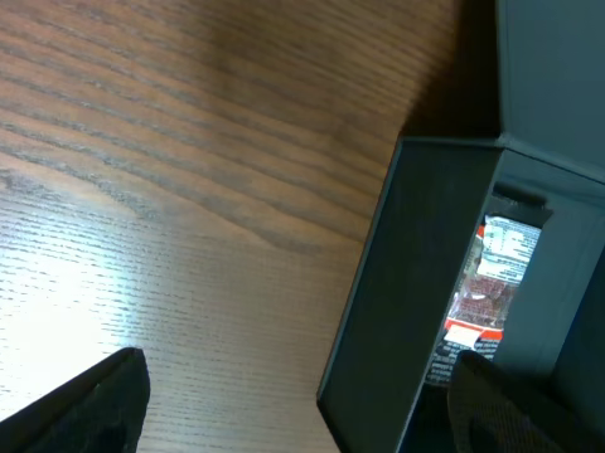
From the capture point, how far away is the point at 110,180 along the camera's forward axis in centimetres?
20.4

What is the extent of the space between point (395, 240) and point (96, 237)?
0.160 m

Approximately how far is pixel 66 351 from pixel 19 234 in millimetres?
68

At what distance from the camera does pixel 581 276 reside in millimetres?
319

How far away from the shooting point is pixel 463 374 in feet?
0.294

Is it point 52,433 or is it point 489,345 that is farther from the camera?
point 489,345

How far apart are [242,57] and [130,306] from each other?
0.146 meters

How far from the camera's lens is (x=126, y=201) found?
0.208 meters

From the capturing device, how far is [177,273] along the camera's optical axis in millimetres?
226

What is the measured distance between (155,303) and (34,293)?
0.060m

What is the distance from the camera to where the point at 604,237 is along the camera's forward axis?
31.6 cm

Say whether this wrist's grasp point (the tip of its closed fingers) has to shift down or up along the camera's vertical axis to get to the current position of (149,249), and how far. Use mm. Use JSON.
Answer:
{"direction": "up", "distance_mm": 21}

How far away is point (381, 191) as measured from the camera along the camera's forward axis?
0.821 ft

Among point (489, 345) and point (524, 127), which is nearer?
point (524, 127)

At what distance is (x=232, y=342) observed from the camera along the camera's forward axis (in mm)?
246

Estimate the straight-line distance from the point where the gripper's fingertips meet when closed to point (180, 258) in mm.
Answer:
145

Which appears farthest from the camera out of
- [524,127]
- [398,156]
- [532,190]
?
[532,190]

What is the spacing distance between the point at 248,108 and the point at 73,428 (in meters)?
0.177

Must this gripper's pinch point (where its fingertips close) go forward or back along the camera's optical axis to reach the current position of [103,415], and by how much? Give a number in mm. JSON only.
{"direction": "back", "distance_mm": 19}

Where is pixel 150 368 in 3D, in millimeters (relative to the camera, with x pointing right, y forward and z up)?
(-88, 235, -82)

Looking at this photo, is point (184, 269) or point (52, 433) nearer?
point (52, 433)

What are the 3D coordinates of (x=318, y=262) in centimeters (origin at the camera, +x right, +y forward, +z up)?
(0.9, 25.0, -2.2)

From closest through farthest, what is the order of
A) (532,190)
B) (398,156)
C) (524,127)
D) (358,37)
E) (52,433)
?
(52,433)
(524,127)
(358,37)
(398,156)
(532,190)

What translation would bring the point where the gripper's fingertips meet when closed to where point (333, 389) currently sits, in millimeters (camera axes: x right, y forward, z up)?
(22, 165, -70)

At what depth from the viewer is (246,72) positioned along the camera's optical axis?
21.0 cm

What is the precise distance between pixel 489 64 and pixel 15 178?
26.9 centimetres

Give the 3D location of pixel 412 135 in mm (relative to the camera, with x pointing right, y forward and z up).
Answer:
(66, 247, 55)
